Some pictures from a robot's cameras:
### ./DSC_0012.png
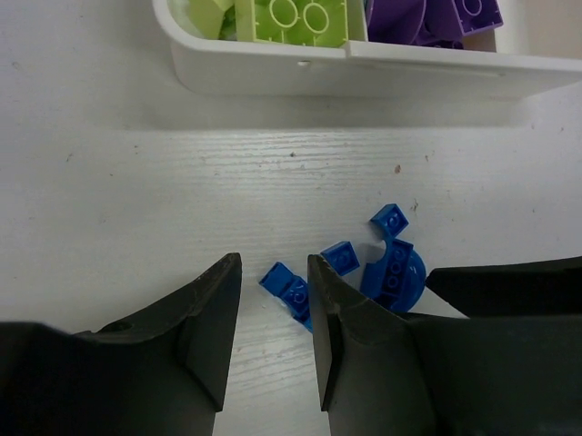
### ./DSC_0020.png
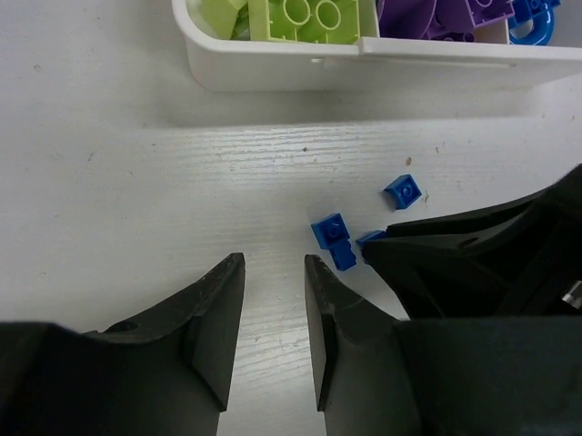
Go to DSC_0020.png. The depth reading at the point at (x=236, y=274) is 0.132 meters.
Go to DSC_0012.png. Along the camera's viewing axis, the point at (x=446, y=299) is 0.197 meters out.
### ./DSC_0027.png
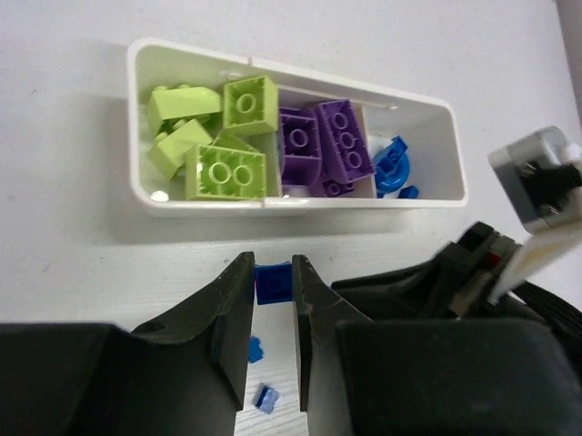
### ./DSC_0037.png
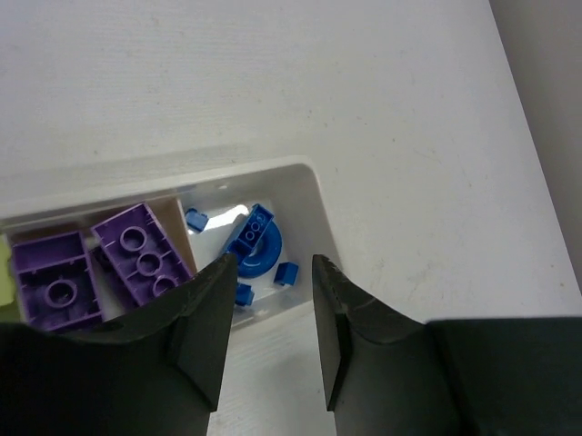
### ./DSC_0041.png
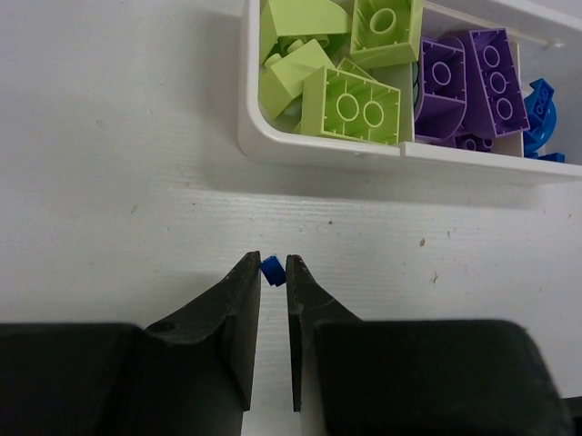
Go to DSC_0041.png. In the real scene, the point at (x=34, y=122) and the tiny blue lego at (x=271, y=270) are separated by 0.130 meters, point to point.
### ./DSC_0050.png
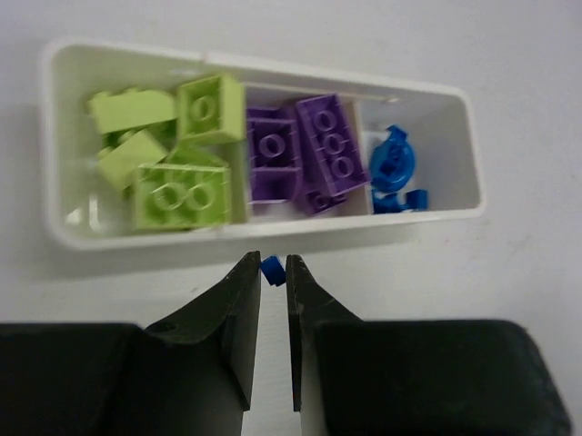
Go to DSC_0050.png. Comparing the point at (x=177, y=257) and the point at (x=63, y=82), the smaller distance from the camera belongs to the point at (x=63, y=82).
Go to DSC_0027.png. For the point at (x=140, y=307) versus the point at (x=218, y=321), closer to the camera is the point at (x=218, y=321).
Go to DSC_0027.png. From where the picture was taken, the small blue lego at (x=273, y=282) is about 0.147 meters away.
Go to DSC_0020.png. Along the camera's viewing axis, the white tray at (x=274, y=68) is 0.157 meters out.
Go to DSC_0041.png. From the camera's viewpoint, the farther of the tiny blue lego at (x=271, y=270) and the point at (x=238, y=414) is the tiny blue lego at (x=271, y=270).
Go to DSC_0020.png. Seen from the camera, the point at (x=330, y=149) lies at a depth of 0.208 meters.
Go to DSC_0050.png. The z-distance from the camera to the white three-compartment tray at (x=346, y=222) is 0.205 meters.
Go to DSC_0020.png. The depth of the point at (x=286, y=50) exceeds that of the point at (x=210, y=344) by 0.048 meters.
